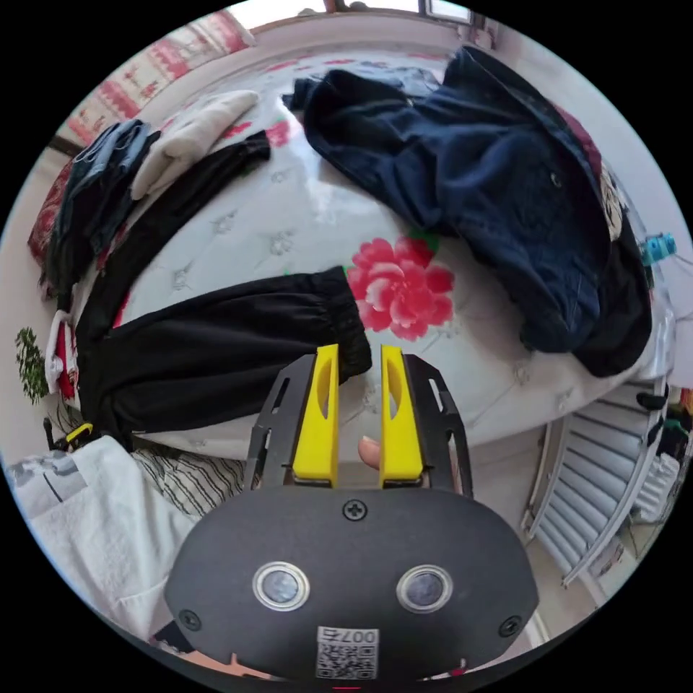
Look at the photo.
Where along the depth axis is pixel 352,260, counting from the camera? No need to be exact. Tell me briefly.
Looks like 24 cm.
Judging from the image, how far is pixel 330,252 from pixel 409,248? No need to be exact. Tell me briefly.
Somewhere around 10 cm.
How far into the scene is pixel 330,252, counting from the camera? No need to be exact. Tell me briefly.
I'd say 25 cm.
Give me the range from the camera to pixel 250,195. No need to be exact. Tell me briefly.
Depth: 27 cm.
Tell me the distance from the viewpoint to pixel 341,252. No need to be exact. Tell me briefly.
I'd say 24 cm.
